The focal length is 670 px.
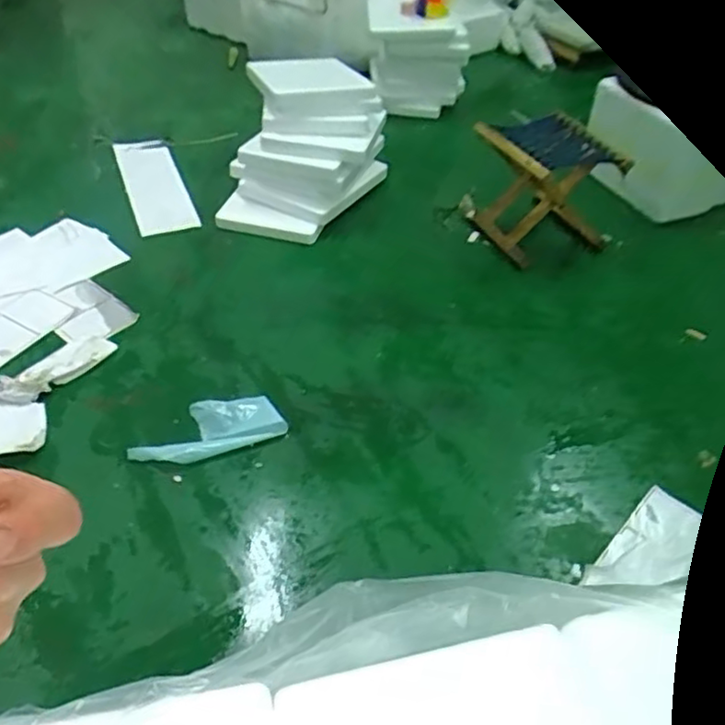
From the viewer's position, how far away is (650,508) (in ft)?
3.561

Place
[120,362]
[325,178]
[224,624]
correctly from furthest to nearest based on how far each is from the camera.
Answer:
[325,178] → [120,362] → [224,624]

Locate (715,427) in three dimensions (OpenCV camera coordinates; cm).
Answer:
(65.4, 12.0, 124.2)

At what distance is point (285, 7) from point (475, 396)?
4.105 ft

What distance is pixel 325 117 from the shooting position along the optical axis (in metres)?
1.508

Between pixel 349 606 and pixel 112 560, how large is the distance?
1.599ft

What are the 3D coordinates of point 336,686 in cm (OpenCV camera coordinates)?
(-2.2, 27.0, 55.7)

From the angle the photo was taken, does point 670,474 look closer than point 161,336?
Yes

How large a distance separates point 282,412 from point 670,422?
707 mm

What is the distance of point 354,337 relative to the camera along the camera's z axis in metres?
1.437

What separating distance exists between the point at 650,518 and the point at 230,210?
3.865 feet

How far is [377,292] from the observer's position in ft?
4.868

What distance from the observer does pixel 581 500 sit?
3.607ft

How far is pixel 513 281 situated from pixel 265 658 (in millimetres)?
1147

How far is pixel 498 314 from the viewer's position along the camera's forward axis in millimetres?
1431

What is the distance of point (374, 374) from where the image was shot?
1320mm

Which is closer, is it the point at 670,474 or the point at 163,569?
the point at 163,569

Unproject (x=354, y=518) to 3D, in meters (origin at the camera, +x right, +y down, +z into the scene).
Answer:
(-0.013, 0.250, 1.072)

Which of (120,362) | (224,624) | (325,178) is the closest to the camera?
(224,624)

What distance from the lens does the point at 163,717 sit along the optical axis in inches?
20.90

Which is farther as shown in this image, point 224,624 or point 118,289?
point 118,289

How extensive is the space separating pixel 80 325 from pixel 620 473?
1.061 metres

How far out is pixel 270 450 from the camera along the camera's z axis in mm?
1163
